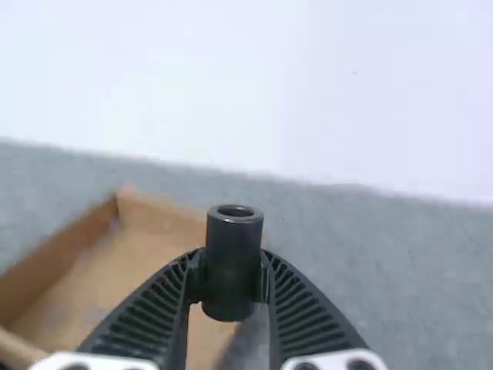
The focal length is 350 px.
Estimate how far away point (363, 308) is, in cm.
30.4
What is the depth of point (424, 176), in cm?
48.6
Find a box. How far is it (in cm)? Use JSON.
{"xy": [60, 290], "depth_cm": 29.5}
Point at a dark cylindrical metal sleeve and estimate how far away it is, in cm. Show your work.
Location: (233, 238)
Edge pixels: (228, 321), (236, 205)
Size in pixels = √((236 − 228)² + (321 − 205)²) = 116 px
Physical size ≈ 4.0 cm
Distance = focal length × physical size ÷ size in pixels = 350 × 4.0 ÷ 116 = 12.1 cm
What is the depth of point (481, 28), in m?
0.377
